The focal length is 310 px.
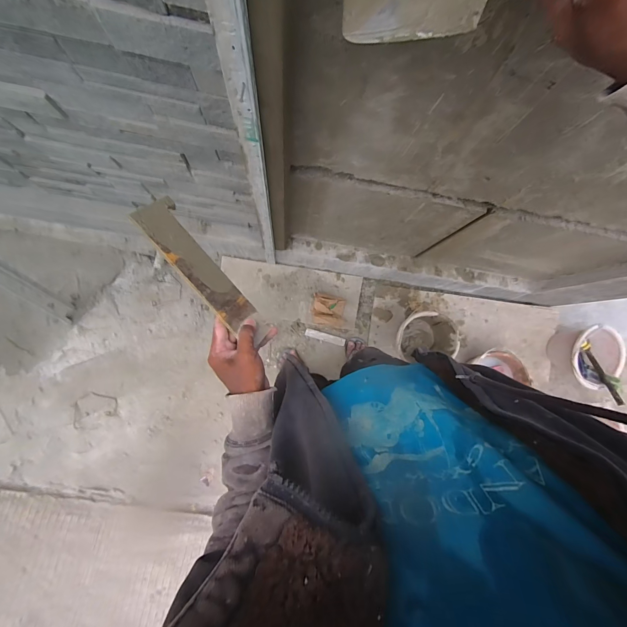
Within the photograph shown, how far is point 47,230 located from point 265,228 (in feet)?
3.232

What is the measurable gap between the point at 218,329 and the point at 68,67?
510mm

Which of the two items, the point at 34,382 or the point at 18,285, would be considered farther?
the point at 34,382

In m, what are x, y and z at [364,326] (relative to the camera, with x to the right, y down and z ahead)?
(0.226, 0.051, 1.333)

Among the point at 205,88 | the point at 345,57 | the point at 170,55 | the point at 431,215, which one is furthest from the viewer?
the point at 431,215

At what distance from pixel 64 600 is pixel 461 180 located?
1880mm

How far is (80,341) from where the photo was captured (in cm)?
125.5

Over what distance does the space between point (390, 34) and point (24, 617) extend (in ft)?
6.454

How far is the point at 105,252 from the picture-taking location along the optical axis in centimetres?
123.7

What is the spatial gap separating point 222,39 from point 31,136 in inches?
27.82

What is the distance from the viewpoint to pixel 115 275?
127.3 cm

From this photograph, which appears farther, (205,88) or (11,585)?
(11,585)

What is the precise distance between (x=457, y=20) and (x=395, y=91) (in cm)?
20.5

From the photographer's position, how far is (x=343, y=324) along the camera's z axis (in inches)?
52.50

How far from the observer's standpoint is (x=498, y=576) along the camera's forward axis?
157mm

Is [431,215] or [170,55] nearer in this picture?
[170,55]

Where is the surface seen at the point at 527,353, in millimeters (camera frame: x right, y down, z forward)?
(944, 170, 1345)

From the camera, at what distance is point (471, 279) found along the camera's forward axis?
45.79 inches

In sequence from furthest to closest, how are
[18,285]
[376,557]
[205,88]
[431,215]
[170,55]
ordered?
[18,285]
[431,215]
[205,88]
[170,55]
[376,557]

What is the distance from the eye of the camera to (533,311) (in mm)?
1308

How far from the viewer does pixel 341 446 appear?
0.953 feet

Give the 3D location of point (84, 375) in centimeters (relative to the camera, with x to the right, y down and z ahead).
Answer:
(-92.2, 24.7, 125.0)

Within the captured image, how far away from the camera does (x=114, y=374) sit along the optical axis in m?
1.260
